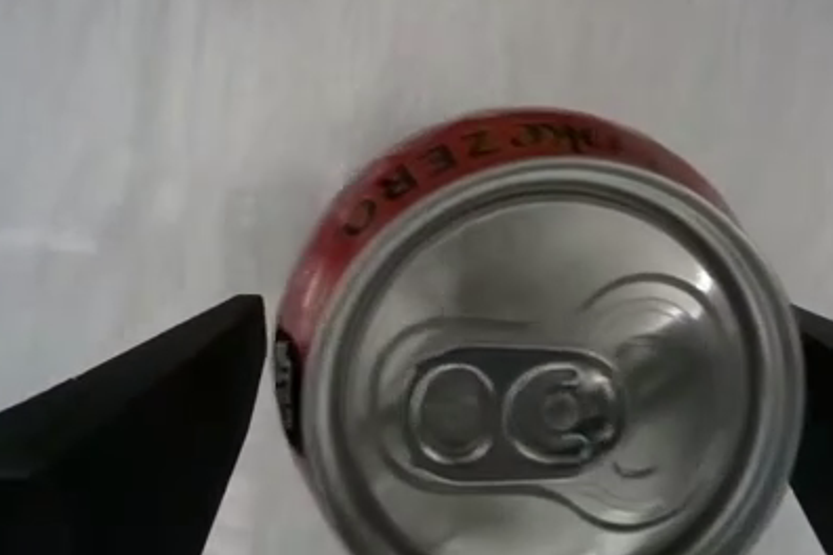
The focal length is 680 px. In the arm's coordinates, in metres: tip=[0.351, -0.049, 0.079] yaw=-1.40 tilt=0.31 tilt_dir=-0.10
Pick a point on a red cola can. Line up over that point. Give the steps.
Red cola can: pixel (543, 343)
Where the gripper would land: (496, 322)
Offset right in the picture ≈ 0.001 m
Offset up in the picture ≈ 0.004 m
Picture right, in the arm's axes = (cos(yaw), sin(yaw)) = (cos(-1.40), sin(-1.40)) = (0.170, -0.985)
Picture up, in the arm's axes = (-sin(yaw), cos(yaw)) = (0.985, 0.170)
Move = offset right × picture right + offset up × picture up = 0.001 × (0.170, -0.985) + 0.004 × (0.985, 0.170) = (0.004, 0.000) m
New position = tip + move = (0.351, -0.049) + (0.004, 0.000) = (0.355, -0.049) m
Length of the move = √(0.004² + 0.000²) = 0.004 m
Lined up before moving (within 0.02 m)? 0.004 < 0.02, so yes
